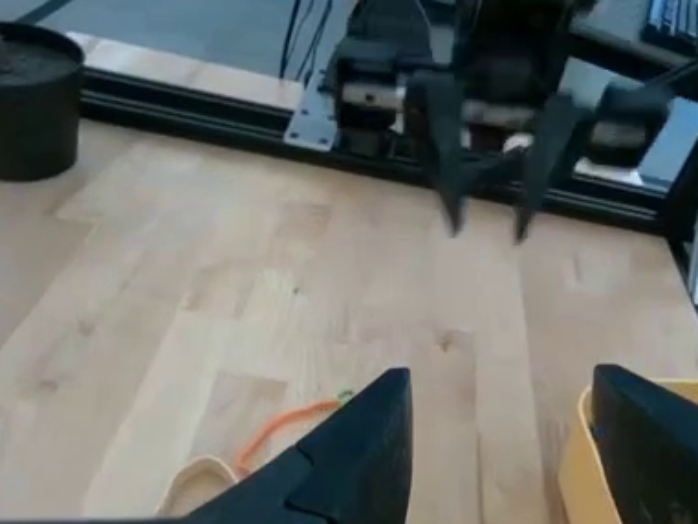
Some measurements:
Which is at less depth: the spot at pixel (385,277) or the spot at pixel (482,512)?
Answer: Weighing the spot at pixel (385,277) against the spot at pixel (482,512) for camera distance, the nearer is the spot at pixel (482,512).
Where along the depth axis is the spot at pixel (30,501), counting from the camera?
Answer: From the lens, the spot at pixel (30,501) is about 357 mm away.
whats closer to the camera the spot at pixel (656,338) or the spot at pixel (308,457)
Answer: Between the spot at pixel (308,457) and the spot at pixel (656,338), the nearer to the camera turns out to be the spot at pixel (308,457).
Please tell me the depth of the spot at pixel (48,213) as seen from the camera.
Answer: The camera is separated from the spot at pixel (48,213) by 541 mm.
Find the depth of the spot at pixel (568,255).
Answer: Judging by eye, the spot at pixel (568,255) is 590 mm from the camera.
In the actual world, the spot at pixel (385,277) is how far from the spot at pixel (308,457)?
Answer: The spot at pixel (385,277) and the spot at pixel (308,457) are 461 mm apart.
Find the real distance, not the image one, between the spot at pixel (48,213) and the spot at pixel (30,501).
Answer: distance from the spot at pixel (48,213) to the spot at pixel (30,501) is roughly 263 mm
